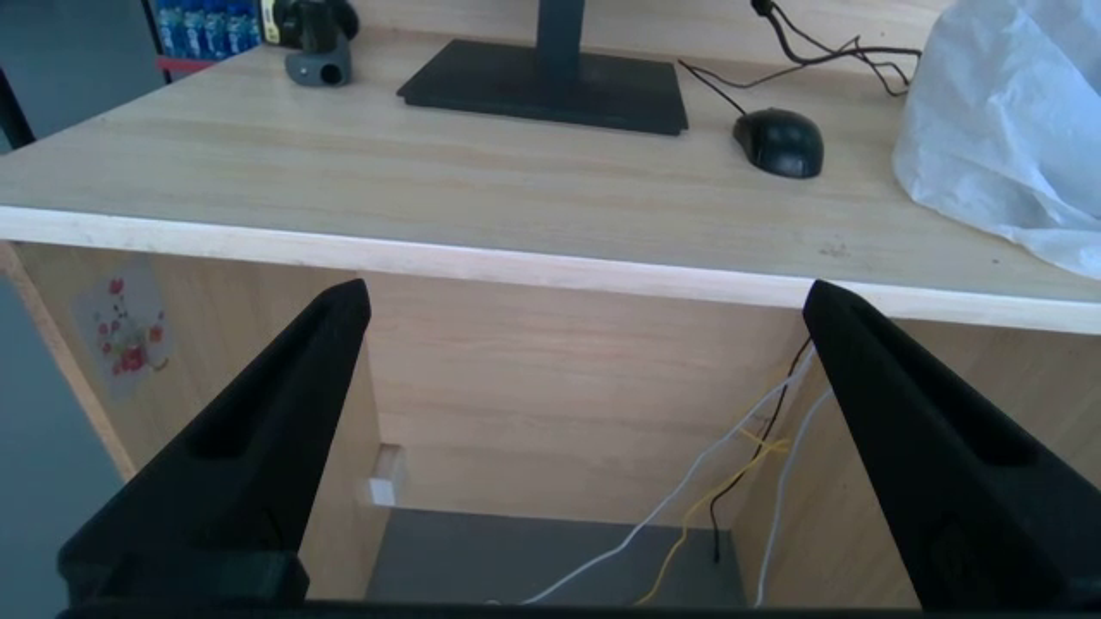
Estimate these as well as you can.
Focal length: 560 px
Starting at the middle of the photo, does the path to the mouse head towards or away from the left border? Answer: Away from.
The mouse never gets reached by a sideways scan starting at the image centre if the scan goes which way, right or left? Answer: Left.
